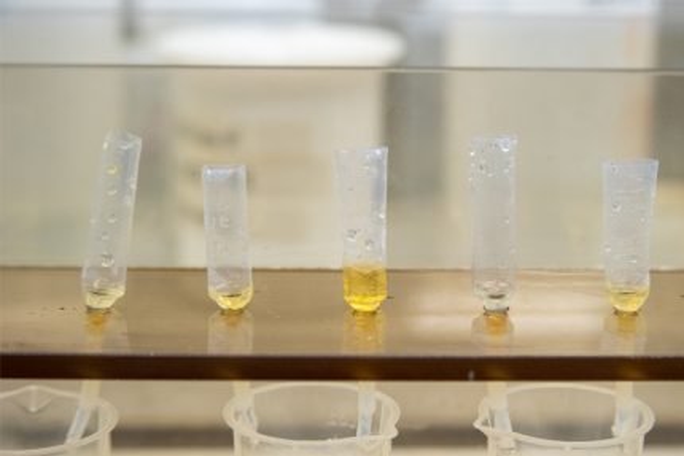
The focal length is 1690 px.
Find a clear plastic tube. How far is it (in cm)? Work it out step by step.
Pixel: (112, 221)
Endpoints: (99, 309), (124, 132)
Apparent size = √((124 − 99)² + (309 − 132)²) = 179 px
Actual size ≈ 5.2 cm
Distance = focal length × actual size / apparent size = 1690 × 5.2 / 179 = 49.1 cm
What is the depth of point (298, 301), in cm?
50.6
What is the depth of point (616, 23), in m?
0.572
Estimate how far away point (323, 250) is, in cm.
57.1
